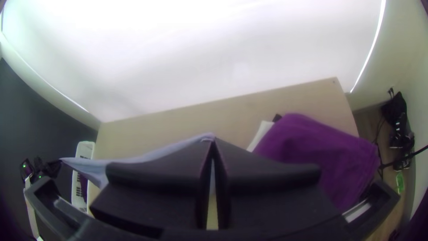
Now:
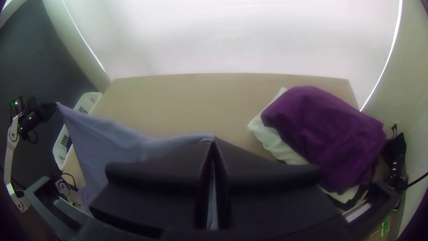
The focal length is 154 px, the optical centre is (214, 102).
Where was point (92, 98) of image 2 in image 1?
[88, 146]
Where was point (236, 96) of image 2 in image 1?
[218, 131]
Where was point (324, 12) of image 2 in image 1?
[298, 6]
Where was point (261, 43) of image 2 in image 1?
[231, 59]
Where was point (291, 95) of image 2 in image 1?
[271, 139]
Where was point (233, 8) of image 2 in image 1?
[188, 31]
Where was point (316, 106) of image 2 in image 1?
[300, 150]
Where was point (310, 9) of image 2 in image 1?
[279, 7]
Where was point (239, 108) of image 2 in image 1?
hidden
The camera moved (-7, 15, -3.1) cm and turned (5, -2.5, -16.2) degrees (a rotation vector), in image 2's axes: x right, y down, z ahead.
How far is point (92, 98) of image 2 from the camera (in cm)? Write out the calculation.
In image 1: (88, 146)
Lens distortion: too large to triangulate
Depth by eye ≈ 86.7 cm
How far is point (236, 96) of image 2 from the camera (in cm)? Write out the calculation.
In image 1: (218, 131)
Lens distortion: small
Without the rotation = (218, 131) rotated by (-5, 2.5, 16.2) degrees = (214, 146)
Disparity in y = 146 - 96 = 50 px
Pixels from centre = 146 - 102 = 44 px
Depth = (focal length · move down - pixels from centre · move ahead) / disparity = (154 · 15 - 44 · (-3.1)) / 50 = (2310 - (-136.4)) / 50 = 2446.4 / 50 = 48.9 cm
